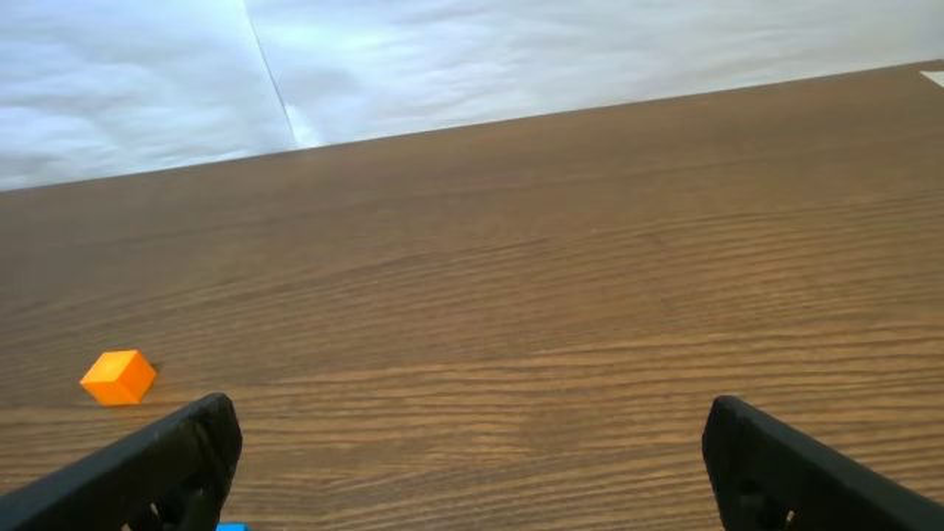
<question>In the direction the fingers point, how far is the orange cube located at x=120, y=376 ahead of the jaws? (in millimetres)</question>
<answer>That'd be 168 mm.</answer>
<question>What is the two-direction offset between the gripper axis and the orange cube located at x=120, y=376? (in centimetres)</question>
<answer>It's 23.5 cm left and 13.8 cm down.</answer>
